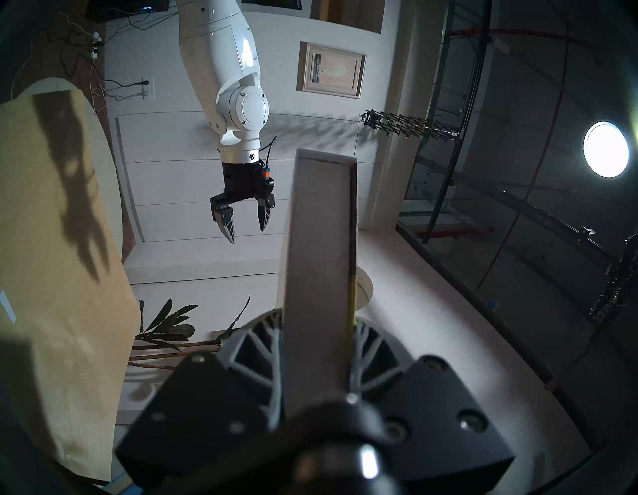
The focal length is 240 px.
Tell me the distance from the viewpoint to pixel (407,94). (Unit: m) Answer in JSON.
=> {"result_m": 2.15}
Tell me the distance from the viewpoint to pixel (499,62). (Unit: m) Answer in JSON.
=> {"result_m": 1.92}
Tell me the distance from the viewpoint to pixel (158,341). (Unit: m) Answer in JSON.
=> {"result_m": 1.19}
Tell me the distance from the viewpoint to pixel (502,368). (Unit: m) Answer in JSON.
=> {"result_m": 1.51}
